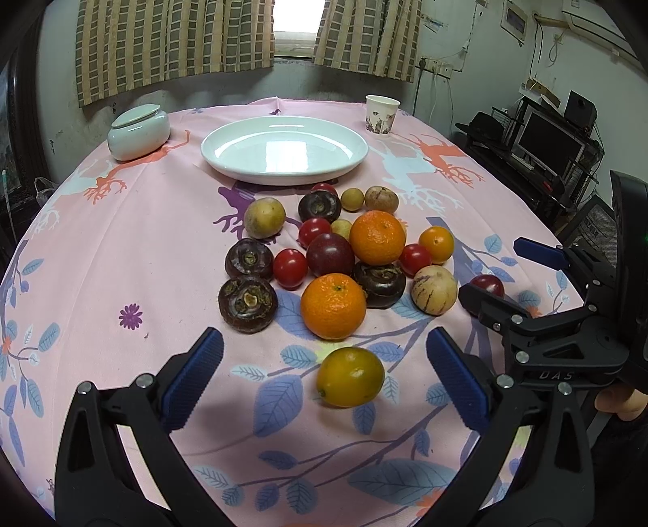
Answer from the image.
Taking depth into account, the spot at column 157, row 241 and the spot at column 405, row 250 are 25 cm apart.
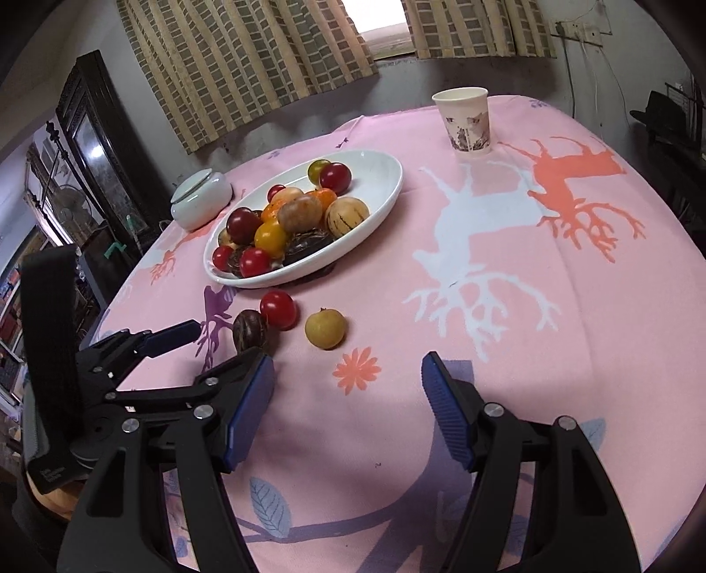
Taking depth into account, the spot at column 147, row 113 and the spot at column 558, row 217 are 166 cm apart.
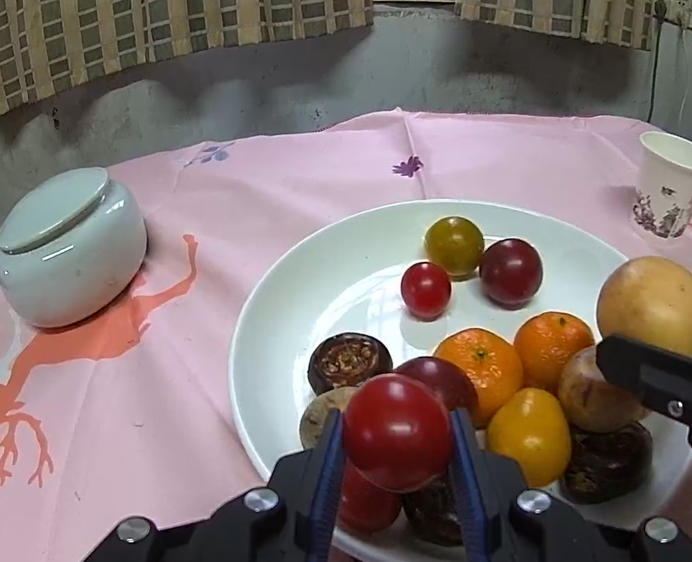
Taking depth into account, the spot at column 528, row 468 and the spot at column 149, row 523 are 14 cm apart.
